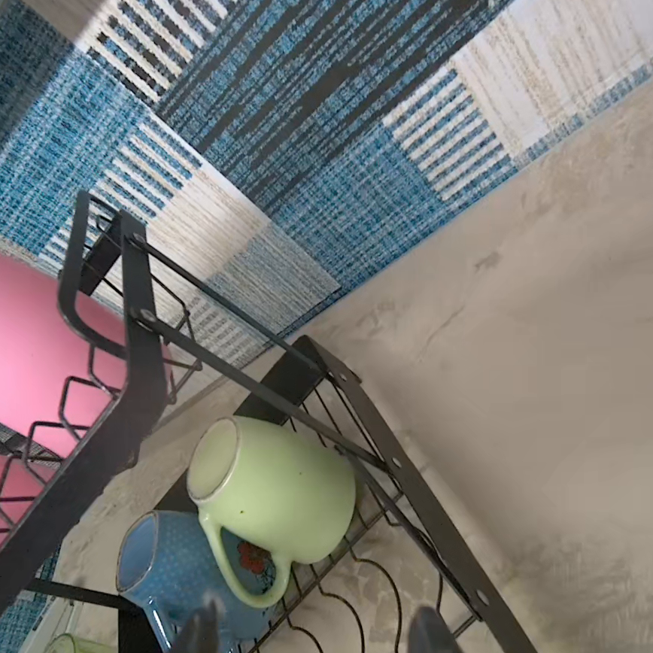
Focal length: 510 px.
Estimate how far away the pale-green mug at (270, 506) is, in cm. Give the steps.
Physical size ~ 12.2 cm
Endpoints: (204, 434), (320, 559)
Size in the image = sqrt((320 - 204)**2 + (559 - 434)**2) = 171 px
Depth = focal length * physical size / size in the image = 510 * 12.2 / 171 = 36.4 cm
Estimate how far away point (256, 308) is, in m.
0.606
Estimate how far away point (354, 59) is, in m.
0.415
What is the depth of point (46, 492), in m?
0.193
